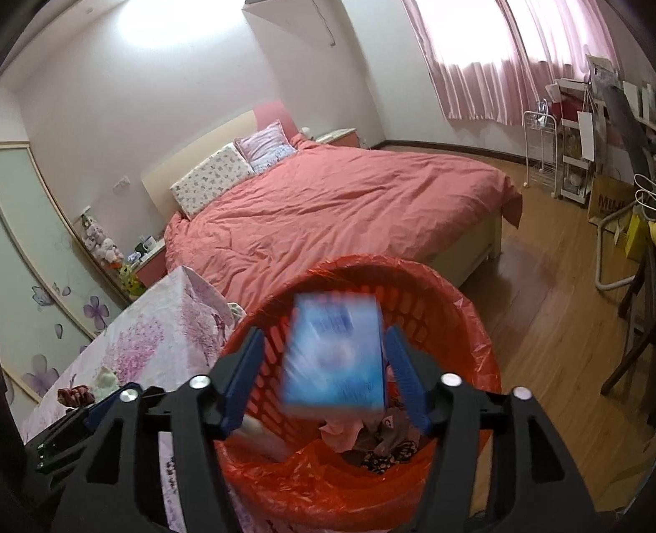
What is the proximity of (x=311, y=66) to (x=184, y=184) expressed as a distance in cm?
175.1

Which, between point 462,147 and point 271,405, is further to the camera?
point 462,147

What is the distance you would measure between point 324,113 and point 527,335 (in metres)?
2.613

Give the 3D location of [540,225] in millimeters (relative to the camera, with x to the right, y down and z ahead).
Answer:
(1216, -235, 1086)

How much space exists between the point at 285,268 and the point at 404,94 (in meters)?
2.457

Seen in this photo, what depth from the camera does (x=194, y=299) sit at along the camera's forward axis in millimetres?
426

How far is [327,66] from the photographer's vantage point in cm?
214.7

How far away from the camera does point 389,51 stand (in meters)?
1.883

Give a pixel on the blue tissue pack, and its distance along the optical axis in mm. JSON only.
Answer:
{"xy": [336, 358], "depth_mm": 116}

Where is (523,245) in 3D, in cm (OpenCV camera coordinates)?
(101.9, -11.1, 105.2)

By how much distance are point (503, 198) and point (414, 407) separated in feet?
3.334

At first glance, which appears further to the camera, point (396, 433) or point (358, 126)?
point (358, 126)

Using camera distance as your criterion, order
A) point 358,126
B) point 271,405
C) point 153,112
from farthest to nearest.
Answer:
point 358,126 > point 153,112 > point 271,405

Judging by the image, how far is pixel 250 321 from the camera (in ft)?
0.954

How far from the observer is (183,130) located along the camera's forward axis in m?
1.773

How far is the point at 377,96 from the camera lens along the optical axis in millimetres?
2483

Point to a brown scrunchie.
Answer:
(75, 395)

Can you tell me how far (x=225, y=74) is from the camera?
172.6cm

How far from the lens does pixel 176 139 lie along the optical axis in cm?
177.3
